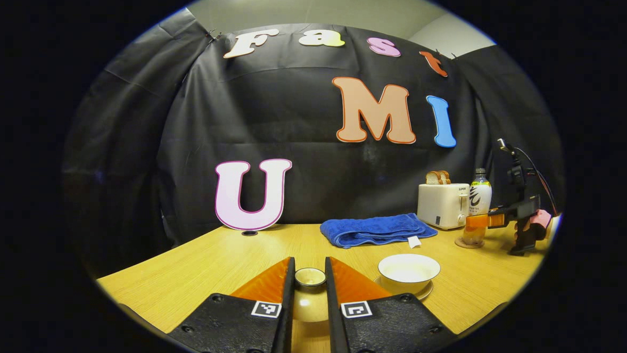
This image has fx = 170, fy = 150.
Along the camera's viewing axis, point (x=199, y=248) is 32cm out.
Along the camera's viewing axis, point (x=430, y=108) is 70cm out.
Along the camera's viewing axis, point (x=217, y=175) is 68cm out.
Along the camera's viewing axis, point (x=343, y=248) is 40cm out.
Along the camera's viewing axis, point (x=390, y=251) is 35cm out.
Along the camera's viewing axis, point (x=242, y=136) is 69cm out.
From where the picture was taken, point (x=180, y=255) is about 25cm away.
